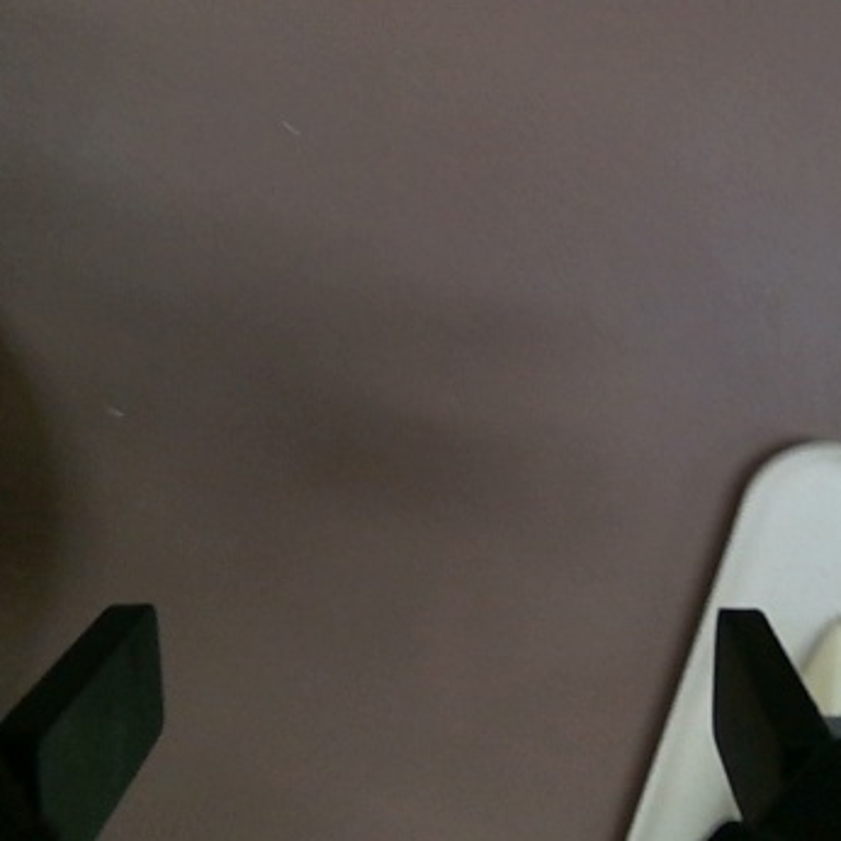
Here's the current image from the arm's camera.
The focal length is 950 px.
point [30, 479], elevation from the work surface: 0.0 cm.
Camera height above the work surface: 39.1 cm.
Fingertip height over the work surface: 23.0 cm.
